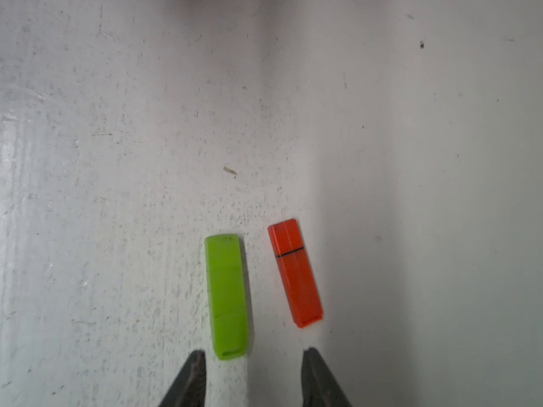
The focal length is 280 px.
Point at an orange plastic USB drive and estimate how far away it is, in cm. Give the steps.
Location: (294, 274)
Endpoints: (281, 278), (311, 269)
Size in the image = √((311 − 281)² + (278 − 269)²) = 31 px
Actual size ≈ 1.8 cm
Distance = focal length × actual size ÷ size in the image = 280 × 1.8 ÷ 31 = 16.3 cm
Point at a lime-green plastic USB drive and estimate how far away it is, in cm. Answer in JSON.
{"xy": [228, 298], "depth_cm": 14.4}
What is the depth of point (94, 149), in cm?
14.5
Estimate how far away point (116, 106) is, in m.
0.15
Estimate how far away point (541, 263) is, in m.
0.23
